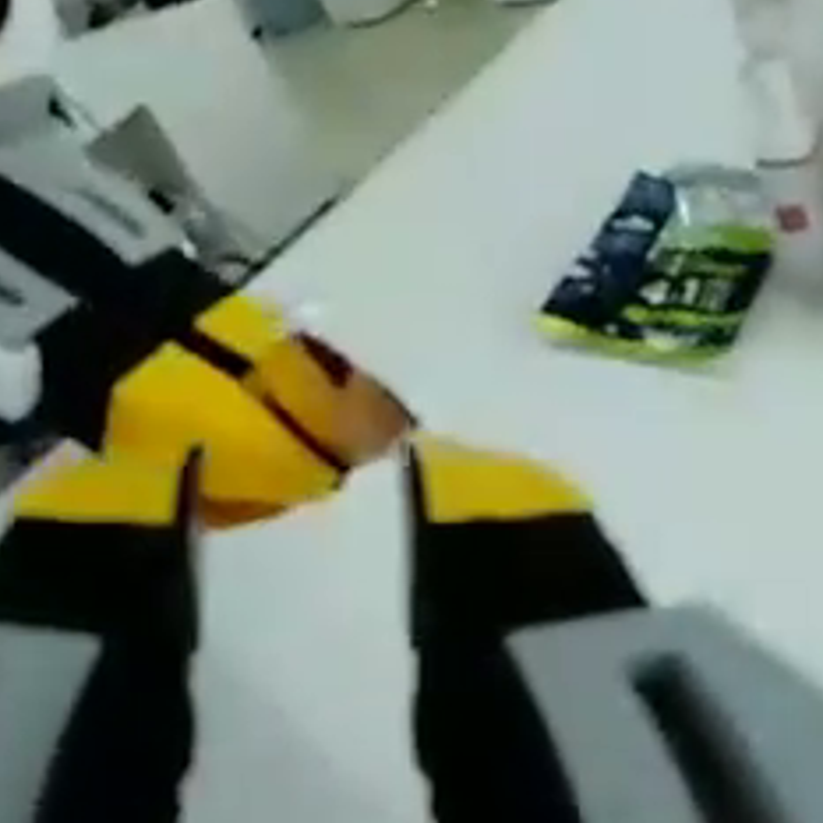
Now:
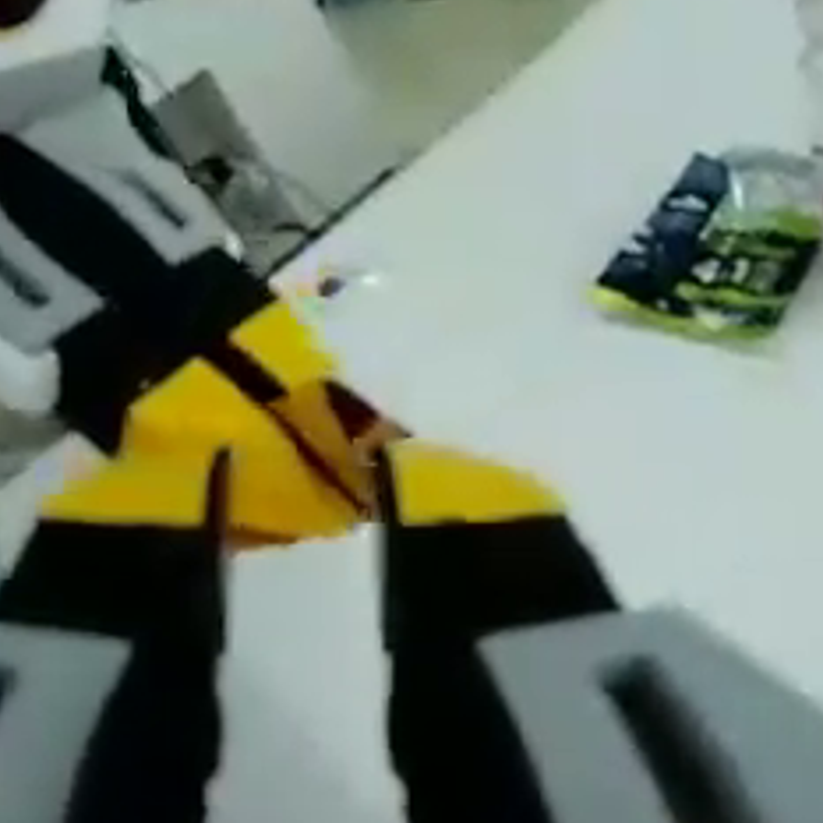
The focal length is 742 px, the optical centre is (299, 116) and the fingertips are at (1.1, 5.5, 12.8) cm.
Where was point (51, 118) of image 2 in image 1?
[4, 144]
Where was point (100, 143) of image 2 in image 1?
[55, 164]
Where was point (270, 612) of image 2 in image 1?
[244, 612]
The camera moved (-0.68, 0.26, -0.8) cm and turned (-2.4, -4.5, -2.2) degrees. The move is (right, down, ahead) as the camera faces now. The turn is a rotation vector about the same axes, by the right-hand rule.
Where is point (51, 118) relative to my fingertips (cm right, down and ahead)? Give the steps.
Same point in image 1: (4, 144)
Lens distortion: too large to triangulate
Depth by eye ≈ 18.2 cm
Right of the camera ≈ -6.3 cm
Down from the camera ≈ 0.0 cm
From the fingertips = (right, down, depth) − fingertips = (-6.3, 0.0, 18.2) − (1.1, 5.5, 12.8) = (-7.4, -5.5, 5.4) cm
Between the fingers? no
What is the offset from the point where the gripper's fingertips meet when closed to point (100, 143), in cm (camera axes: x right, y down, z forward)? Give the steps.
Same point in image 1: (55, 164)
Lens distortion: too large to triangulate
Depth by eye ≈ 18.5 cm
Right of the camera = (x − centre x) × depth ÷ focal length = (100 − 299) × 18.5 ÷ 742 = -5.0 cm
Down from the camera = (y − centre y) × depth ÷ focal length = (143 − 116) × 18.5 ÷ 742 = 0.7 cm
From the fingertips = (right, down, depth) − fingertips = (-5.0, 0.7, 18.5) − (1.1, 5.5, 12.8) = (-6.1, -4.8, 5.7) cm
Between the fingers? no
